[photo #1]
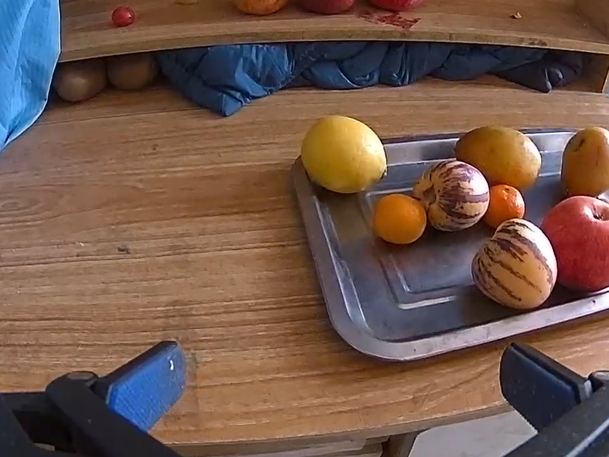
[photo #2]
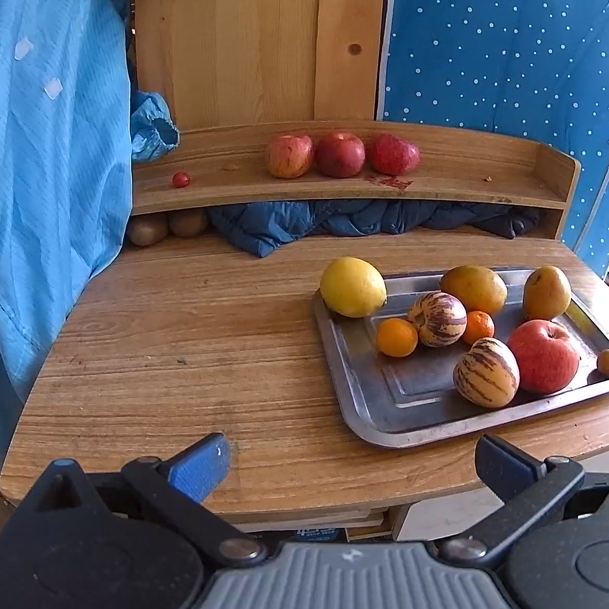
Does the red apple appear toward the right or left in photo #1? Right
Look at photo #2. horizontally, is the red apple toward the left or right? Right
